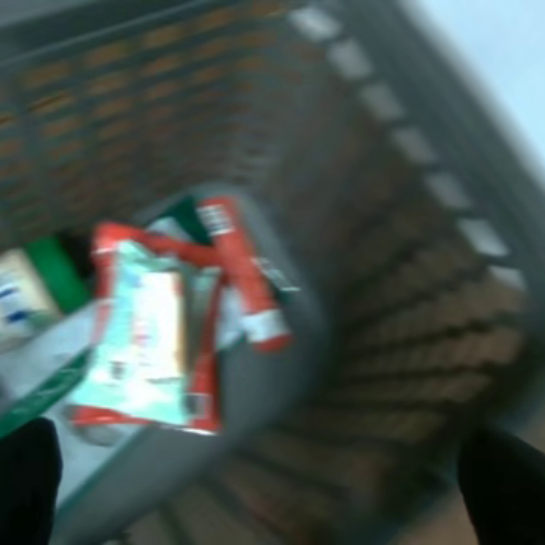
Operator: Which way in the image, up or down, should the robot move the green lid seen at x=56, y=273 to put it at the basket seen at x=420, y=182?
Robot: up
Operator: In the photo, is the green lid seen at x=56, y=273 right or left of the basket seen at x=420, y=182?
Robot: left
